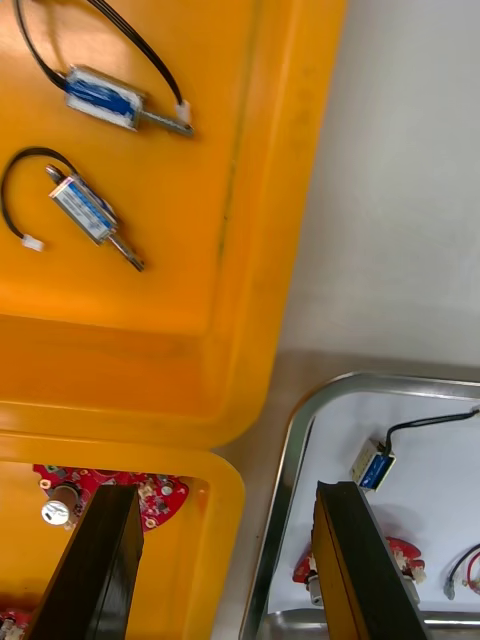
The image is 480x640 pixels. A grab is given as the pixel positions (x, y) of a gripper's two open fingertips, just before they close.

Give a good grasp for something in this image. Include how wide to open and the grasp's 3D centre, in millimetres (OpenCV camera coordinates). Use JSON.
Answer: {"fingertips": [[67, 238], [126, 190]], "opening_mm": 38, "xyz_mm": [-64, -45, 186]}

